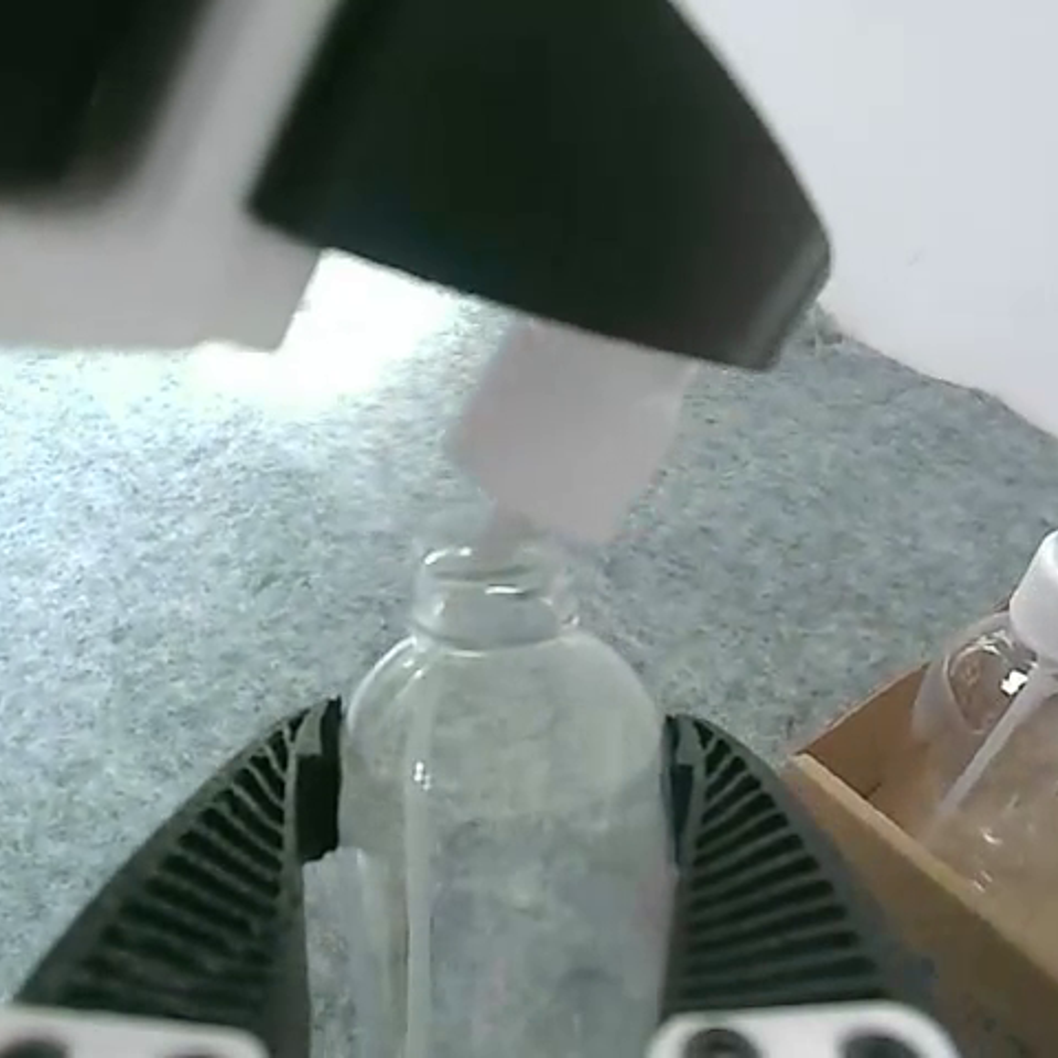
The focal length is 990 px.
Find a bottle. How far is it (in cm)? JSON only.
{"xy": [503, 814], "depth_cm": 13.0}
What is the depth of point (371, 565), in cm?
34.3
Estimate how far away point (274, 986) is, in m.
0.089
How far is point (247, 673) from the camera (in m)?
0.305
